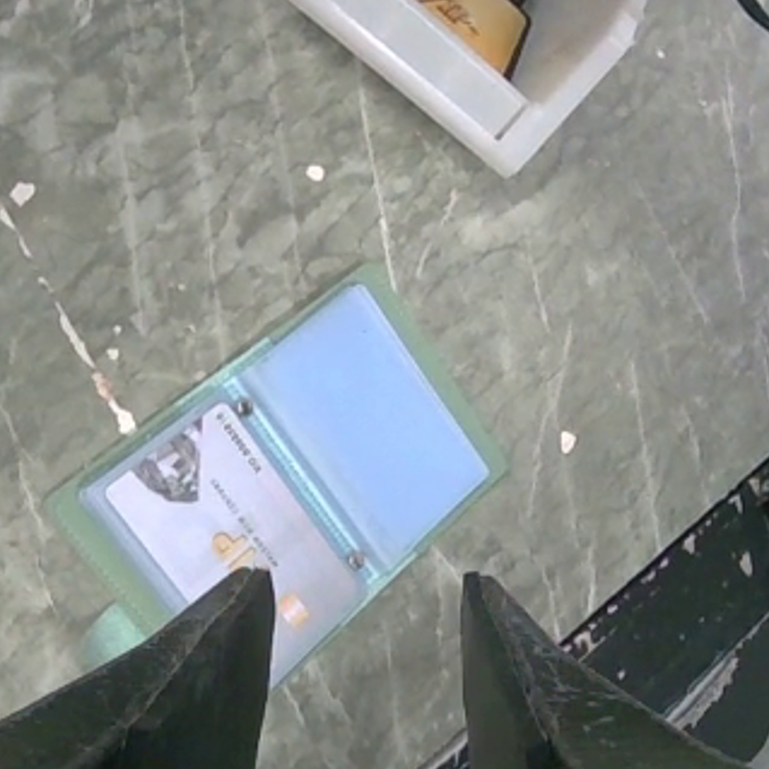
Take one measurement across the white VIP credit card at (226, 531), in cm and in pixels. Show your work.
True span ≈ 8.9 cm
Edges: (161, 445), (312, 645)
Span in pixels = sqrt((312 - 161)^2 + (645 - 445)^2) = 251 px
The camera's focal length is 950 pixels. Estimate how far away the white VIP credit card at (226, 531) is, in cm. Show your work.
Depth = focal length * true span / span in pixels = 950 * 8.9 / 251 = 33.7 cm
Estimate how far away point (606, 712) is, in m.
0.09
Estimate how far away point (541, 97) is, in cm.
37.2
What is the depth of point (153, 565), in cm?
31.8
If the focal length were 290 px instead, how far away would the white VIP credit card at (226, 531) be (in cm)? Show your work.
Depth = focal length * true span / span in pixels = 290 * 8.9 / 251 = 10.3 cm
